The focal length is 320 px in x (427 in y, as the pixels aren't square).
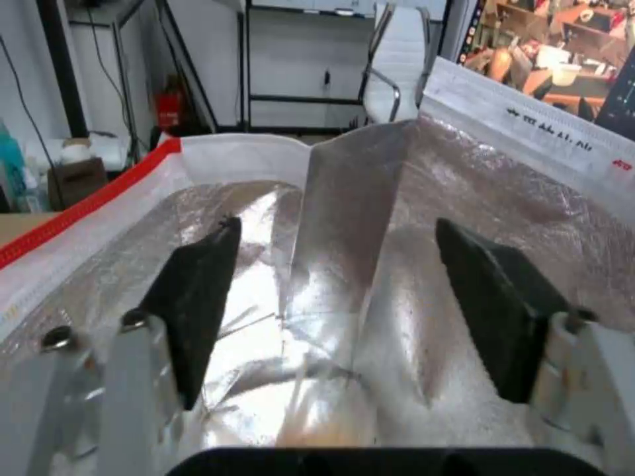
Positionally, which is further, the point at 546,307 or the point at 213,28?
the point at 213,28

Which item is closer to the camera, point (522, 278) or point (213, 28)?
point (522, 278)

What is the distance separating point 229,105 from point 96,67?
1.42 meters

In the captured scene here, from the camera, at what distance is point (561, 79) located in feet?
3.12

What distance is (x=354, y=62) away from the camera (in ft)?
9.70

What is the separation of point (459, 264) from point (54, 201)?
1.12 m

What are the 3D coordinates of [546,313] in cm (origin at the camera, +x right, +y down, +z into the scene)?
(5.8, 1.5, 8.1)

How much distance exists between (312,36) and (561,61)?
2164mm

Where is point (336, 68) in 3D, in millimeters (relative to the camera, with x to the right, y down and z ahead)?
(157, -1148, 2939)

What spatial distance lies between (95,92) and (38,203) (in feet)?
2.72

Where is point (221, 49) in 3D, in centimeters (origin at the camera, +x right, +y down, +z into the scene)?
(-79.5, -113.6, 261.2)

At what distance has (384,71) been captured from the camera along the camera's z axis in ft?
7.45

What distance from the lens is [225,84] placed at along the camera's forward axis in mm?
2736

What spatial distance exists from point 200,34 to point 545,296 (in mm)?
2892

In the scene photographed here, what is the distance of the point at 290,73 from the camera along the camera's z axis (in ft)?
9.35

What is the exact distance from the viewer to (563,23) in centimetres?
93.6

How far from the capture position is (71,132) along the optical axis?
1153 mm

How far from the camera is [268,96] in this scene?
287.1cm

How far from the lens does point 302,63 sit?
2.84 metres

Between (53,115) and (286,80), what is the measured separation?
80.14 inches
